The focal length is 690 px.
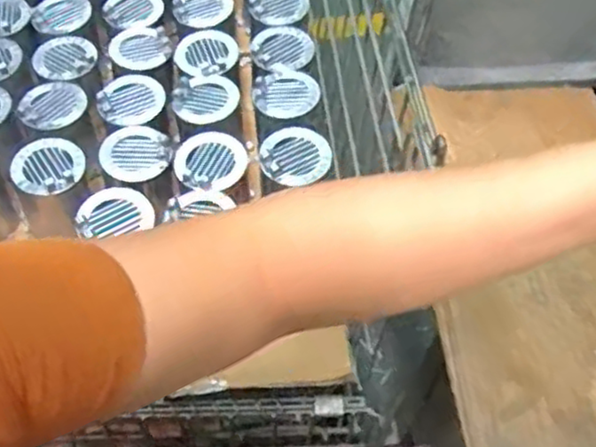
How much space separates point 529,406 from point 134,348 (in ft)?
1.041

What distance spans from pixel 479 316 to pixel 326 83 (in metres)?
0.460

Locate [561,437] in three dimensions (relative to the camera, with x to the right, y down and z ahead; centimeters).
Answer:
(17.6, 14.4, 48.1)

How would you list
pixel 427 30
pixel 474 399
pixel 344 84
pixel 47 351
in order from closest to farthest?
pixel 47 351 → pixel 474 399 → pixel 427 30 → pixel 344 84

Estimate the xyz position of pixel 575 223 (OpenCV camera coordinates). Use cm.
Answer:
(13.6, 0.0, 35.2)

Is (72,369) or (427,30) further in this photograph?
(427,30)

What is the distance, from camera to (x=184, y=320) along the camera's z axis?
0.331 meters

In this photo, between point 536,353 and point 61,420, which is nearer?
point 61,420

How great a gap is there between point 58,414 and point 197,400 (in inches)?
21.13

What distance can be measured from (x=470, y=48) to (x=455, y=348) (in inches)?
12.37

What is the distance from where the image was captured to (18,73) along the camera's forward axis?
905mm

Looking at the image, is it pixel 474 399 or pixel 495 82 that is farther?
pixel 495 82

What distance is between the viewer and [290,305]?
0.352 m

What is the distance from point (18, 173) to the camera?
798 mm

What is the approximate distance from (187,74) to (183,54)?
0.053 metres

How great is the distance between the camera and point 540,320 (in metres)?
0.531

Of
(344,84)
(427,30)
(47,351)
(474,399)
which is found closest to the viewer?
(47,351)

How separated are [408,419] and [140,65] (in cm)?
73.0

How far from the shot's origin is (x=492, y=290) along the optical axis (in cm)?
53.5

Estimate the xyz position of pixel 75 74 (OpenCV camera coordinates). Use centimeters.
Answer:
(-30.1, -20.1, 90.9)

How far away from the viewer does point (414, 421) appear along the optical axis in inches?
46.82

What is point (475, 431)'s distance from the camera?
1.579 ft

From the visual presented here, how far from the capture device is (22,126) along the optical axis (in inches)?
33.30
